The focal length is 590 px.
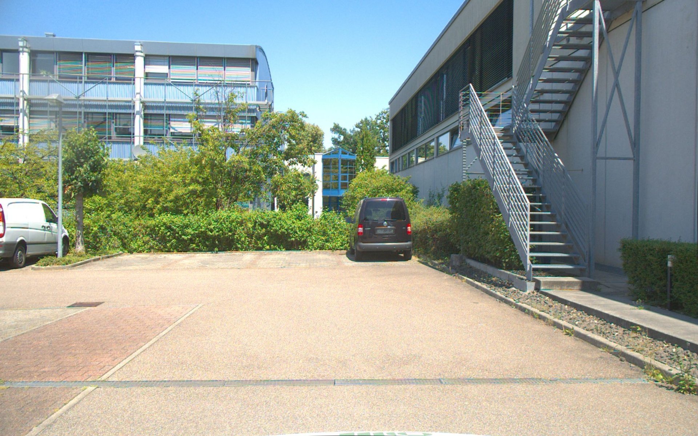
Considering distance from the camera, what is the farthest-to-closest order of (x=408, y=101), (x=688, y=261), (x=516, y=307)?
(x=408, y=101)
(x=516, y=307)
(x=688, y=261)

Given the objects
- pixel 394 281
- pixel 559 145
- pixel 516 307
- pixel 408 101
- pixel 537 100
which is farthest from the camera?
pixel 408 101

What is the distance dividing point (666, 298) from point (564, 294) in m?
1.47

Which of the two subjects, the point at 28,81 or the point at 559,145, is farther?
the point at 28,81

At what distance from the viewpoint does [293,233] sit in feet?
69.9

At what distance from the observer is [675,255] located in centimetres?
793

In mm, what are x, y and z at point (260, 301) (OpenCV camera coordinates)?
(-1679, 1488, 10492)

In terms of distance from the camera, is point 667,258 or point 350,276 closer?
point 667,258

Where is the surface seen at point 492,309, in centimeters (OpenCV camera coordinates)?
(222, 146, 946)

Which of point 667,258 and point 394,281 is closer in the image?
point 667,258

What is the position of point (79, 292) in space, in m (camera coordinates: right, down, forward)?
(-5.65, 1.53, 12.06)

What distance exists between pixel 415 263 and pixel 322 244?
226 inches

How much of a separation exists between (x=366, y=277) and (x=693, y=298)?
7.30 m

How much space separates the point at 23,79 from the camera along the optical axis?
103 ft

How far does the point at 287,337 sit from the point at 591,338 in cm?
376

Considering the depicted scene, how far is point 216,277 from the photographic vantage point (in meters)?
14.1

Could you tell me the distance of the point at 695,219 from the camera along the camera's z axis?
9.53m

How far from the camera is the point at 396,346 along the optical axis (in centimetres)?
693

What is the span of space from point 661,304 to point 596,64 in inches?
175

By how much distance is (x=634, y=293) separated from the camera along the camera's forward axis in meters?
9.36

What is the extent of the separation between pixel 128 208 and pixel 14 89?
14636mm

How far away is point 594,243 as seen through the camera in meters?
12.9

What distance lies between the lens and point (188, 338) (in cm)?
736
